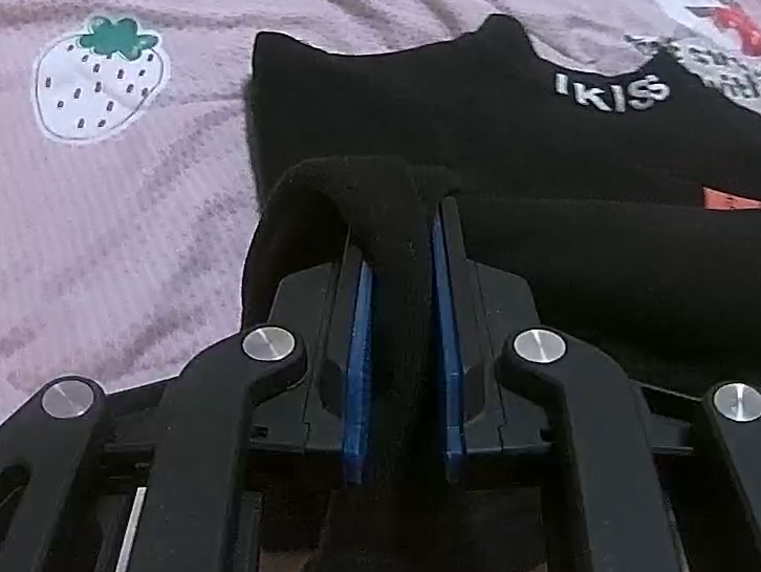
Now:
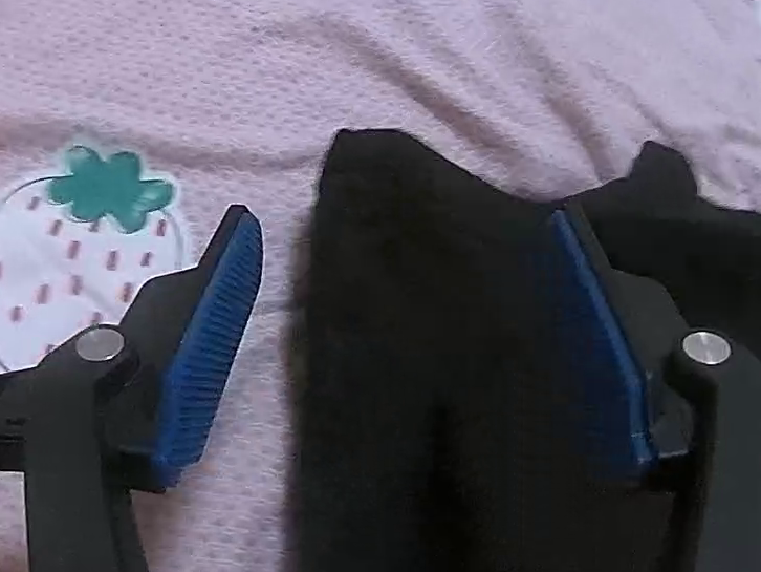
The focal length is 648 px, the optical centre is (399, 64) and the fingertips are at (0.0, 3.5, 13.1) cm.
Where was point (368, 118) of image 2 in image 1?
[282, 2]
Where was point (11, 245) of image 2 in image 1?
[56, 68]
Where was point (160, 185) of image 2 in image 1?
[150, 37]
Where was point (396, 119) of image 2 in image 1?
[301, 3]
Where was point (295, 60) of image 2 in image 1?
out of view
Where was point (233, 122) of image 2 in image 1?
[193, 2]
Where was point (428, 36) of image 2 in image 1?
out of view
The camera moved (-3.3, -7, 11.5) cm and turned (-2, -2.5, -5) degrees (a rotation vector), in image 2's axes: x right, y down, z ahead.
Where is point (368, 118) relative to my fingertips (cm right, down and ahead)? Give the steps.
In image 1: (282, 2)
Lens distortion: small
Without the rotation = (282, 2) rotated by (2, 2.5, 5) degrees = (317, -29)
Disparity in y = -29 - 118 = -147 px
Pixels from centre = -29 - 64 = -93 px
Depth = (focal length * move down - pixels from centre * move ahead) / disparity = (648 * (-7) - (-93) * 11.5) / (-147) = (-4536 - (-1069.5)) / (-147) = -3466.5 / (-147) = 23.6 cm
Right of the camera = (x - centre x) * depth / focal length = (368 - 399) * 23.6 / 648 = -1.1 cm
Down from the camera = (y - centre y) * depth / focal length = (118 - 64) * 23.6 / 648 = 2.0 cm
From the fingertips = (right, down, depth) - fingertips = (-1.1, 2.0, 23.6) - (0.0, 3.5, 13.1) = (-1.1, -1.5, 10.5) cm
Would closing now pinch that exact spot? no
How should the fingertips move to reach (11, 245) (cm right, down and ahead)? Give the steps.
In image 1: (56, 68)
Lens distortion: too large to triangulate
Estimated depth: about 15.1 cm
Right of the camera: about -10.8 cm
Down from the camera: about 5.0 cm
From the fingertips = (right, down, depth) - fingertips = (-10.8, 5.0, 15.1) - (0.0, 3.5, 13.1) = (-10.8, 1.5, 2.0) cm
Would closing now pinch that exact spot? no
